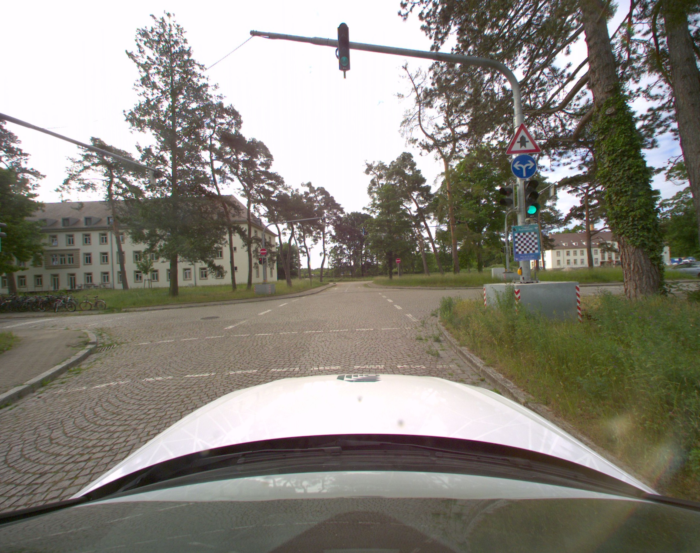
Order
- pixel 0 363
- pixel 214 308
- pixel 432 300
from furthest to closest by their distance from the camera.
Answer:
pixel 214 308 → pixel 432 300 → pixel 0 363

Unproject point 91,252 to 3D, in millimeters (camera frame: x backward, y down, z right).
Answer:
(-46884, -3990, -47101)

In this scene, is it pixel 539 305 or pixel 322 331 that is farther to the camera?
pixel 322 331

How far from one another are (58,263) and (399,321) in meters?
66.8

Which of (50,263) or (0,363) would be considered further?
(50,263)

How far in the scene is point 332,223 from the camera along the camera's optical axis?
52.0 m

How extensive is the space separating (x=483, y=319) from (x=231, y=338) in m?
6.19

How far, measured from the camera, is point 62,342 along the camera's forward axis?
7.56 m

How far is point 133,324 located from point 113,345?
414cm

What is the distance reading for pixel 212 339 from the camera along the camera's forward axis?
23.0 feet

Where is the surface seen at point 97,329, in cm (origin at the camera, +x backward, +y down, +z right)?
(-1027, 212, -1010)

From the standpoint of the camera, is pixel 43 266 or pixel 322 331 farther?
pixel 43 266

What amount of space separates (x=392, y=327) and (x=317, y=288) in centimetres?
2772

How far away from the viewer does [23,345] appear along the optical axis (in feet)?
23.8

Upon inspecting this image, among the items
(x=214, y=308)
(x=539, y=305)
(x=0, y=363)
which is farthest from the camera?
(x=214, y=308)

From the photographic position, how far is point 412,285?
95.9 feet

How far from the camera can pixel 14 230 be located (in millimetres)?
19090

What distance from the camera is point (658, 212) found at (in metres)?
6.59

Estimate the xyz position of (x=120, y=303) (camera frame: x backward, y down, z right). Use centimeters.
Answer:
(-1894, 204, -1693)

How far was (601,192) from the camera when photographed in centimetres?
732

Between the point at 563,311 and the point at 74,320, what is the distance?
19400 millimetres

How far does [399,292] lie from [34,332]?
19220mm

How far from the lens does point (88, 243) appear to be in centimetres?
4908
